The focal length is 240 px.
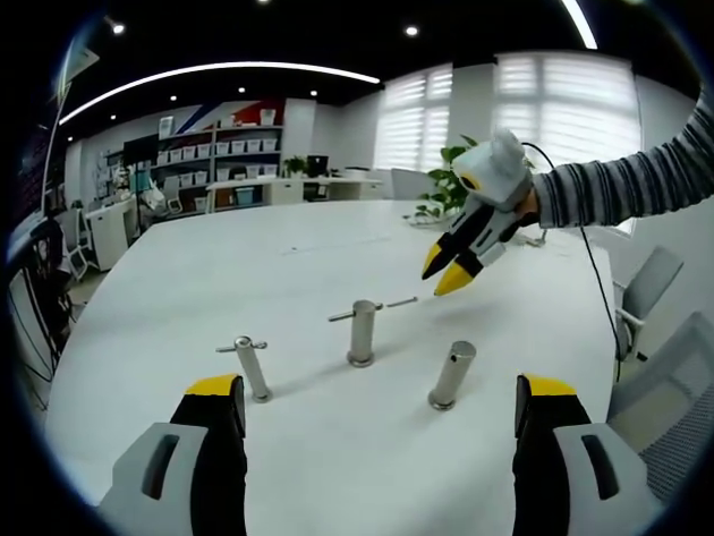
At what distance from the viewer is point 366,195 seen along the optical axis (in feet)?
10.335

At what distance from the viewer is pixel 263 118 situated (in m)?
3.959

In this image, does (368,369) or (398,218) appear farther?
(398,218)

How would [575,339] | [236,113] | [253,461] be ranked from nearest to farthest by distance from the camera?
[253,461] < [575,339] < [236,113]

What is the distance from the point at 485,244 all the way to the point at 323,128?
5521mm

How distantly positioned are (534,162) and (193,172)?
210.76 inches

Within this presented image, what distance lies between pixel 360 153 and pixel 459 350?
4741mm

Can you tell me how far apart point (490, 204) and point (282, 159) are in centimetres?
507.3

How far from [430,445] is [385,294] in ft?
0.767

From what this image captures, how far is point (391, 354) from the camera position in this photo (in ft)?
0.771

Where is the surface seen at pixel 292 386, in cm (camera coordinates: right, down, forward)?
(-5.8, 10.4, 18.8)

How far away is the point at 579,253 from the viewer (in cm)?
75.8

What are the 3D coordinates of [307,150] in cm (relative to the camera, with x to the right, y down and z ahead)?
(-109.6, -253.9, 468.2)

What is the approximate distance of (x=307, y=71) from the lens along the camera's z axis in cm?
351.4

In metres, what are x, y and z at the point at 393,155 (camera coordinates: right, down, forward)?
(0.568, -1.811, 3.544)

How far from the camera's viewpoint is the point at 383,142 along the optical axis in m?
3.715

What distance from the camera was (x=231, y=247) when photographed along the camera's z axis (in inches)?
19.56

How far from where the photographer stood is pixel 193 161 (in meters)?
3.544

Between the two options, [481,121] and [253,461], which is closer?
[253,461]

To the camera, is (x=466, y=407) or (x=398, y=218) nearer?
(x=466, y=407)

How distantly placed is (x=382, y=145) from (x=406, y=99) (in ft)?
3.091

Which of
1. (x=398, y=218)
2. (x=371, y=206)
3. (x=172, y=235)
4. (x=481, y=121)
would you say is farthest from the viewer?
(x=481, y=121)

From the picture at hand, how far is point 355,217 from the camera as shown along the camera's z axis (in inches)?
32.82
